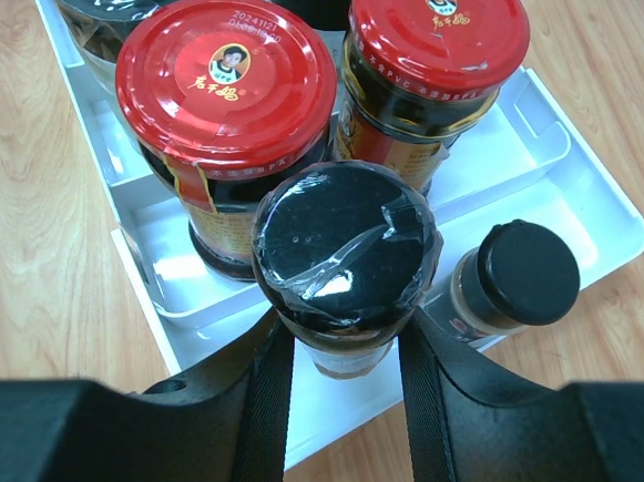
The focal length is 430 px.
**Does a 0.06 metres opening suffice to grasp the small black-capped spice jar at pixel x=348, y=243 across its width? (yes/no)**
Yes.

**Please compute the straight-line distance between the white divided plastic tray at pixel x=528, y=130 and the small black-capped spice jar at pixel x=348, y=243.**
Around 0.258 metres.

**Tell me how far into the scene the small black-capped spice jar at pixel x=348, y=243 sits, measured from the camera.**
Around 0.089 metres.

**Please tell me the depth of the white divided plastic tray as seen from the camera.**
Around 0.298 metres.

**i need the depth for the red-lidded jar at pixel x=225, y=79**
Around 0.127 metres.

